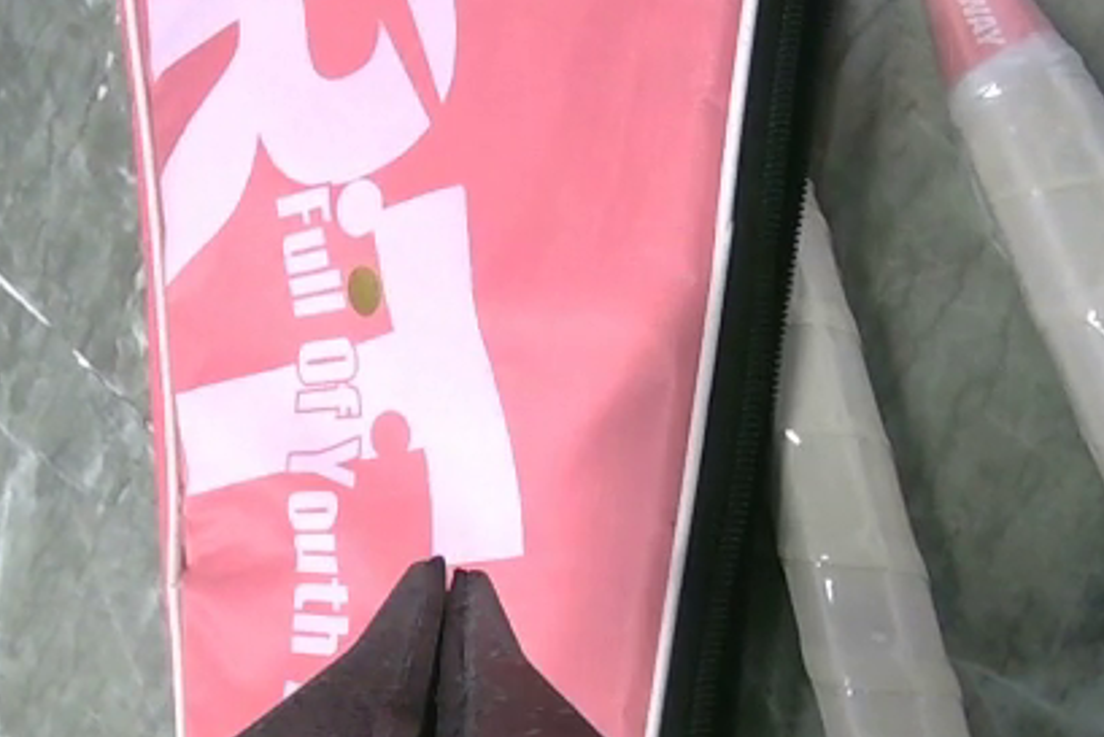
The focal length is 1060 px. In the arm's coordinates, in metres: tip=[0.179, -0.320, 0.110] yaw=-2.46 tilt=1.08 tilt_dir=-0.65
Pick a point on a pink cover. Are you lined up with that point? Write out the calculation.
Pink cover: pixel (435, 47)
Where the gripper would land, going straight down: (608, 603)
Gap right in the image ≈ -0.037 m
Gap up in the image ≈ 0.124 m
Image right, in the arm's axes = (cos(yaw), sin(yaw)) = (cos(-2.46), sin(-2.46)) = (-0.777, -0.630)
Image up, in the arm's axes = (-sin(yaw), cos(yaw)) = (0.630, -0.777)
Move = gap right * image right + gap up * image up = -0.037 * (-0.777, -0.630) + 0.124 * (0.630, -0.777) = (0.107, -0.073) m
New position = tip + move = (0.179, -0.320) + (0.107, -0.073) = (0.286, -0.393) m
Length of the move = sqrt(0.107^2 + (-0.073)^2) = 0.130 m
Lined up (within 0.02 m)? 0.130 >= 0.02, so no
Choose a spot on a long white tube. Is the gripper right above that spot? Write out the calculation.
Long white tube: pixel (886, 687)
Where the gripper would land, going straight down: (608, 603)
Gap right in the image ≈ 0.052 m
Gap up in the image ≈ -0.015 m
Image right, in the arm's axes = (cos(yaw), sin(yaw)) = (cos(-2.46), sin(-2.46)) = (-0.777, -0.630)
Image up, in the arm's axes = (-sin(yaw), cos(yaw)) = (0.630, -0.777)
Move = gap right * image right + gap up * image up = 0.052 * (-0.777, -0.630) + (-0.015) * (0.630, -0.777) = (-0.050, -0.021) m
New position = tip + move = (0.179, -0.320) + (-0.050, -0.021) = (0.129, -0.341) m
Length of the move = sqrt((-0.050)^2 + (-0.021)^2) = 0.054 m
Lined up (within 0.02 m)? 0.054 >= 0.02, so no
